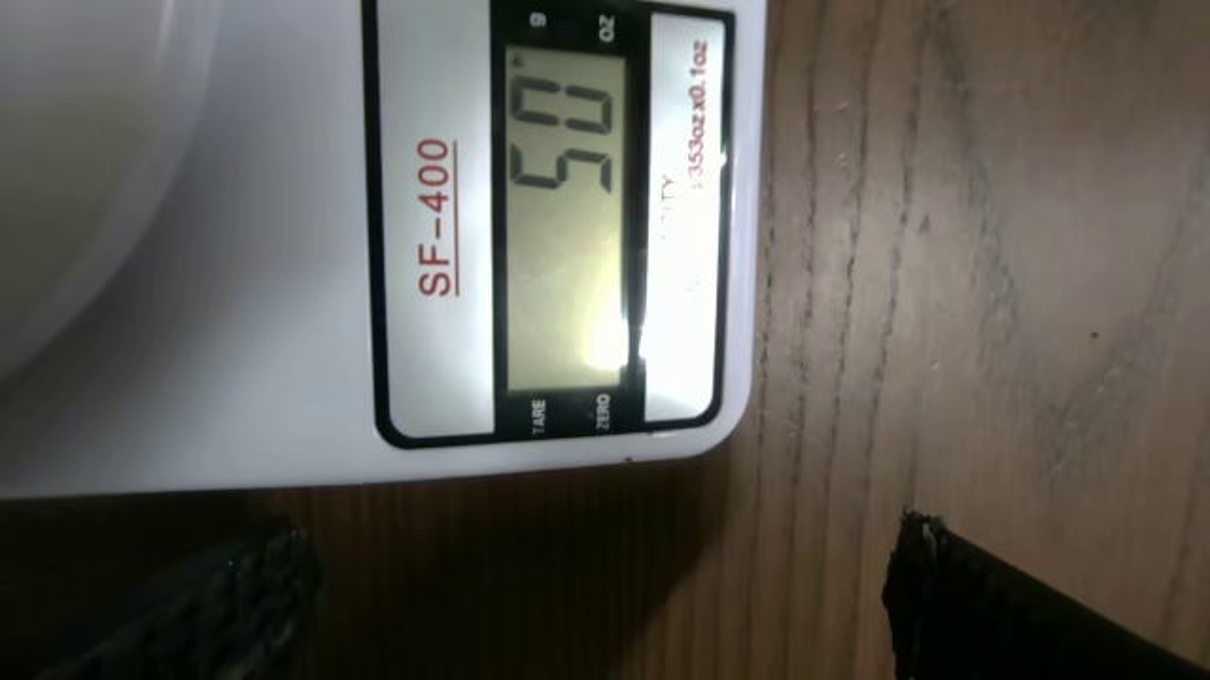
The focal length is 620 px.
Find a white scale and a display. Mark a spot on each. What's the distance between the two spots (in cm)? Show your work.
White scale: at (430, 293), depth ≈ 9.0 cm
Display: at (564, 85), depth ≈ 9.3 cm
Offset in the image plane ≈ 3.7 cm
Depth offset = 9.3 - 9.0 = 0.3 cm
Total distance = sqrt(offset in the image plane^2 + depth offset^2) = sqrt(3.7^2 + 0.3^2) = 3.7 cm
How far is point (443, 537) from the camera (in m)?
0.12
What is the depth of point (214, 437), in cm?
8.6
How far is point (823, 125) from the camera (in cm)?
11.9
